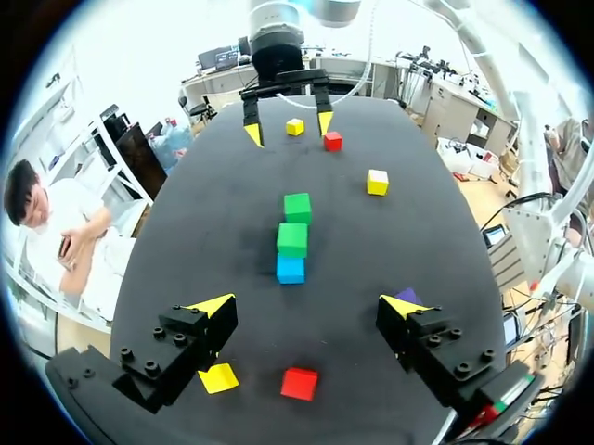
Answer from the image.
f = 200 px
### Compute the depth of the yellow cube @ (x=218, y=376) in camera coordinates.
14.8 centimetres.

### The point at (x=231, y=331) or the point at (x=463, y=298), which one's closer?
The point at (x=231, y=331).

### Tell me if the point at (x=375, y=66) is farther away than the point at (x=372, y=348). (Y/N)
Y.

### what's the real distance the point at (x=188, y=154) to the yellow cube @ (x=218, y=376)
51.6 centimetres.

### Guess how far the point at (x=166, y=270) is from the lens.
25.3 centimetres.

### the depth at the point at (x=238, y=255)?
26.7 centimetres.

